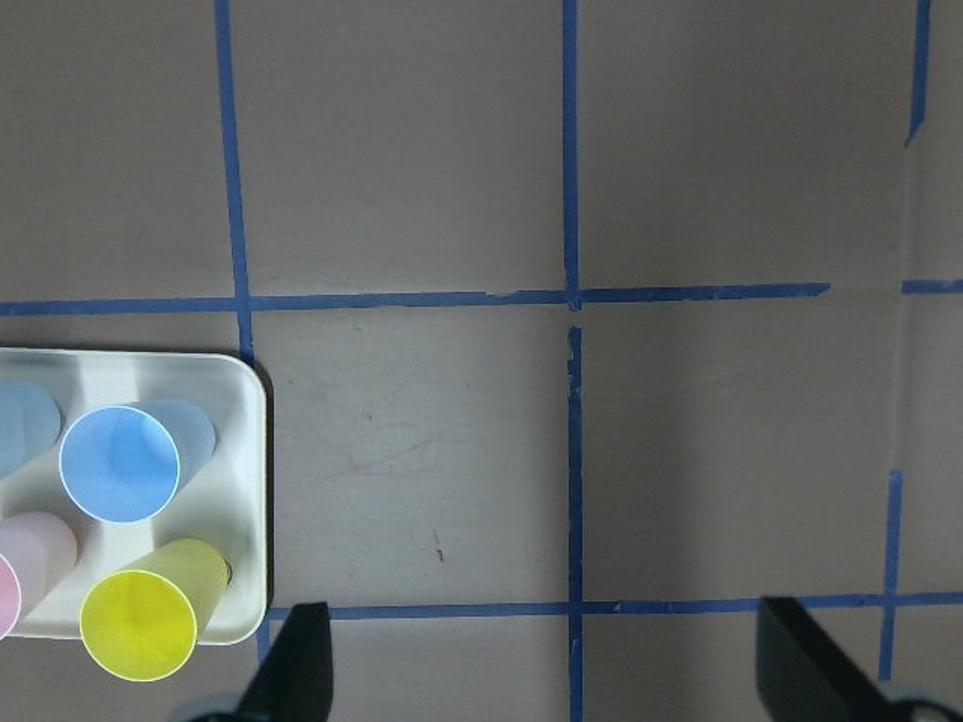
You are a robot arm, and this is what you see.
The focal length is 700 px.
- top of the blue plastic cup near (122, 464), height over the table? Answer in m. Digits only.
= 0.082
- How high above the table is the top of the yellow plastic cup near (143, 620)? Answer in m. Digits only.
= 0.081
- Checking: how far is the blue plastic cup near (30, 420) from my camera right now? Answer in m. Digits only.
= 0.478
